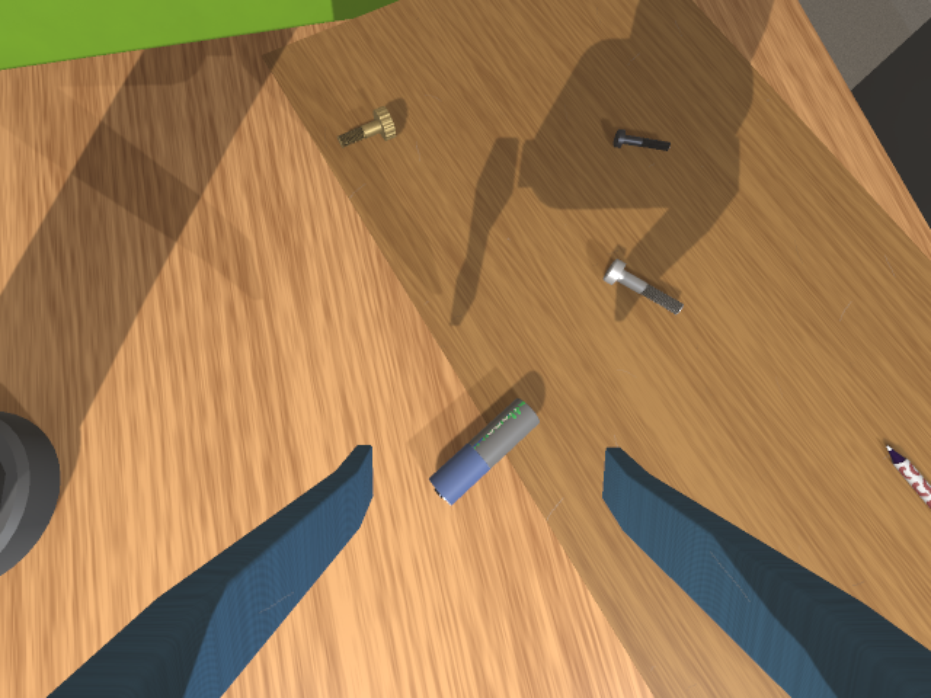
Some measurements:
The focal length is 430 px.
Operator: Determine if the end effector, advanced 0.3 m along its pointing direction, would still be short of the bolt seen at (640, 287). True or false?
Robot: False.
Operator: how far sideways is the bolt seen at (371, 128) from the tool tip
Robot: 6.8 cm left.
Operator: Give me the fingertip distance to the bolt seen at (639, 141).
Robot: 25.1 cm.
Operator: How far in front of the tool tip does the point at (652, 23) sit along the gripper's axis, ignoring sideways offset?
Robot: 21.6 cm.
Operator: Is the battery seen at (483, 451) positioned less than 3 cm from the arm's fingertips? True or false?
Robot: False.
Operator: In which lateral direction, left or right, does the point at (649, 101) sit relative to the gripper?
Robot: Right.
